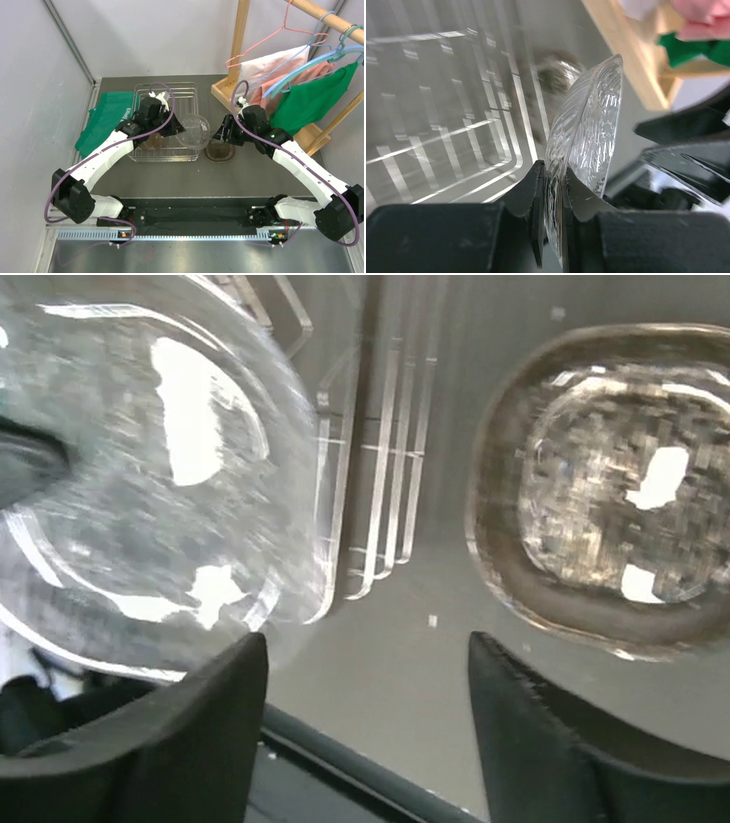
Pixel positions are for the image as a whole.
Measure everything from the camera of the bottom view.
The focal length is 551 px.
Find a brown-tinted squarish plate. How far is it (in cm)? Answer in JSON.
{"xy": [641, 487], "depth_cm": 25.8}
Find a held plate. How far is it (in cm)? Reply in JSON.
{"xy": [129, 466], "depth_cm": 17.0}
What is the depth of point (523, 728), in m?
0.096
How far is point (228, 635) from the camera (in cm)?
19.2
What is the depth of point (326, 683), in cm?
41.2
